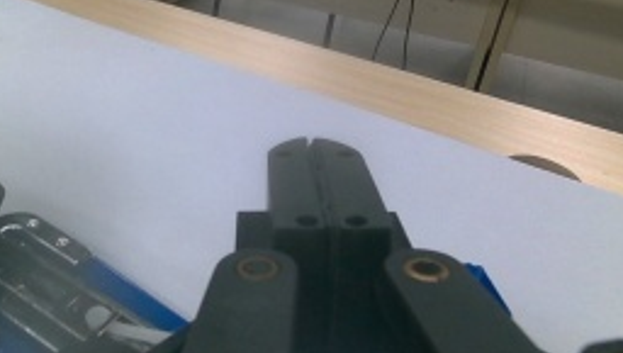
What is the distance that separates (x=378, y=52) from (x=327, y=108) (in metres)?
1.190

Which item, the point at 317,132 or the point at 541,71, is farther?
the point at 541,71

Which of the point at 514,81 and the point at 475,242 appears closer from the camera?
the point at 475,242

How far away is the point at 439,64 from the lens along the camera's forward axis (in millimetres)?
1424

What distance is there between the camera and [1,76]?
31.6 cm

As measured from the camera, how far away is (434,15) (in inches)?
54.28

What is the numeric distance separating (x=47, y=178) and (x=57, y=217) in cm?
2.9

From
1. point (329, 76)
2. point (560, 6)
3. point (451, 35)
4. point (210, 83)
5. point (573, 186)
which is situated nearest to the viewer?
point (573, 186)

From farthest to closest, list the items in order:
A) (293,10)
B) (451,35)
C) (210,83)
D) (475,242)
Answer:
1. (293,10)
2. (451,35)
3. (210,83)
4. (475,242)

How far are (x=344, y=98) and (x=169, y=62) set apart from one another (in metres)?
0.124

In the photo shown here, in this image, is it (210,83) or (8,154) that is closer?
(8,154)

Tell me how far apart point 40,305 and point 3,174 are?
0.113 meters

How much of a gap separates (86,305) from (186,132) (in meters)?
0.142

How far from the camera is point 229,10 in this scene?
1.597 metres

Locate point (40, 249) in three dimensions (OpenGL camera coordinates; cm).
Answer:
(-10.3, -2.8, -19.3)

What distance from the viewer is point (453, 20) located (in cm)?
137.2

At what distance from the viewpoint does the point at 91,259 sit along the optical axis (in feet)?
0.653

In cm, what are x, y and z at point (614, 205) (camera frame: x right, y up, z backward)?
(15.1, -1.4, -28.0)

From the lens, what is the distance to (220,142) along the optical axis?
11.34 inches

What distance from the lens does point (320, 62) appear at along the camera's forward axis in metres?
0.415

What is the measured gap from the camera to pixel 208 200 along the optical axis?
252mm

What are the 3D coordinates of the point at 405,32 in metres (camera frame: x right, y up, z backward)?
(0.245, 0.382, -1.412)

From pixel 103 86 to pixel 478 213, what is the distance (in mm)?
230
